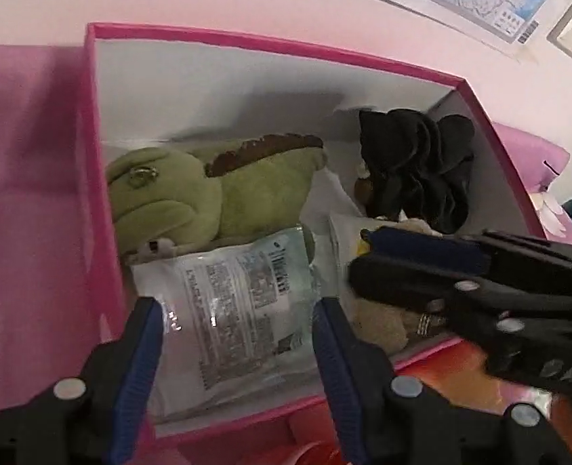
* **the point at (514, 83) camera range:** 15 inches.
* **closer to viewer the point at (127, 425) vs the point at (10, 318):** The point at (127, 425).
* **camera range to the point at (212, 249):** 8 inches.
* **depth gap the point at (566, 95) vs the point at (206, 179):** 9 inches.
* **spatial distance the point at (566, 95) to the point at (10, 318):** 23 inches.
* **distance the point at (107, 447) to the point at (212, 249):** 5 inches.
